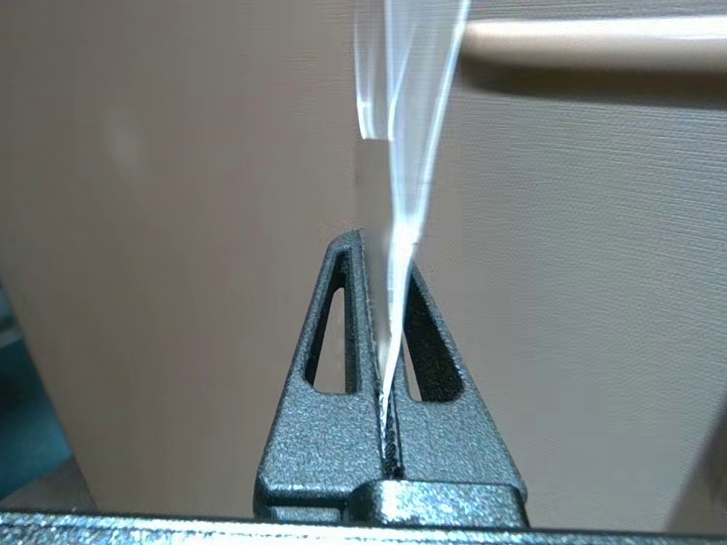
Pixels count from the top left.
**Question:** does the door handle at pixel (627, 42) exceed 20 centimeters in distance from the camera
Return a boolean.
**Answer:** false

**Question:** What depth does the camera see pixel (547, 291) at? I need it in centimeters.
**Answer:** Depth: 20.2 centimeters.

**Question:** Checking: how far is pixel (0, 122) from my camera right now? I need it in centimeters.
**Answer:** Somewhere near 48.0 centimeters.

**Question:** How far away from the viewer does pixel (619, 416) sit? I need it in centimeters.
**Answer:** It's 20.5 centimeters away.

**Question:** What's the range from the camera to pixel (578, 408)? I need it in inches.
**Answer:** The depth is 8.5 inches.

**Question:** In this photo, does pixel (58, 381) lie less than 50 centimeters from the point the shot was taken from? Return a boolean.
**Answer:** false

